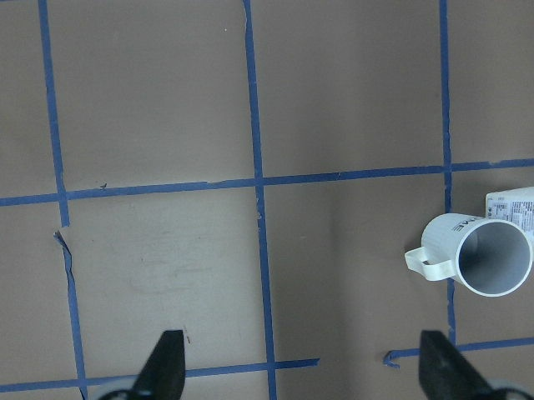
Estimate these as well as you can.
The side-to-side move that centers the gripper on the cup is 0.246 m right.
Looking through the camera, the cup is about 0.468 m away.
